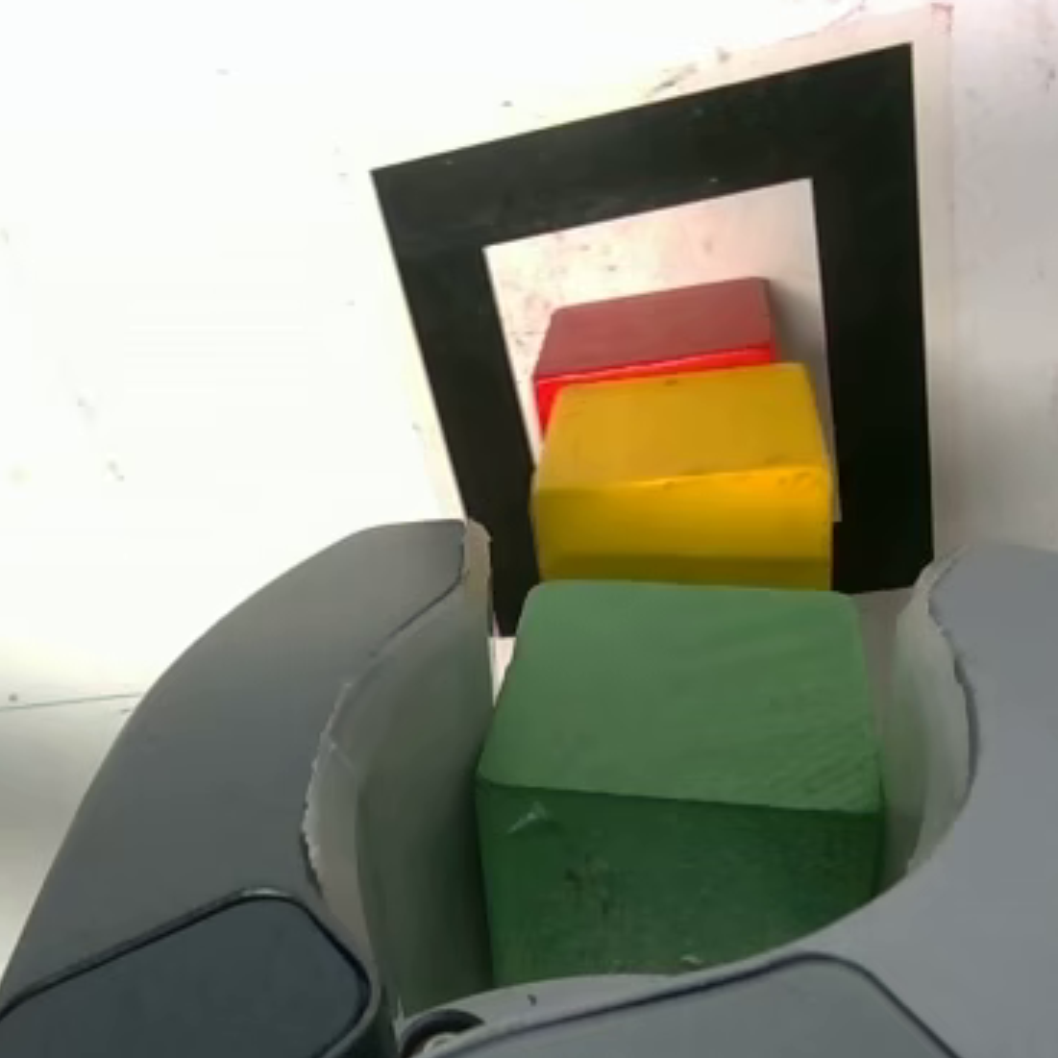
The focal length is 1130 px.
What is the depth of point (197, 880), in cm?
7.6
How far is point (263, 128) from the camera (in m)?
0.211
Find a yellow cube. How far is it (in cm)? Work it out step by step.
Position in the image: (696, 477)
Edge pixels: (537, 475), (831, 475)
Size in pixels = 831 - 537 = 294 px
Real size ~ 4.0 cm
Depth = focal length * real size / size in pixels = 1130 * 4.0 / 294 = 15.4 cm
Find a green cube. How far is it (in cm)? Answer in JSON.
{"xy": [676, 788], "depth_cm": 11.1}
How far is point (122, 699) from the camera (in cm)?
29.4
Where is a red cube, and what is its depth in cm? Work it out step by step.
Position in the image: (719, 321)
Edge pixels: (535, 374), (770, 303)
Size in pixels = sqrt((770 - 535)**2 + (374 - 303)**2) = 245 px
Real size ~ 4.5 cm
Depth = focal length * real size / size in pixels = 1130 * 4.5 / 245 = 20.8 cm
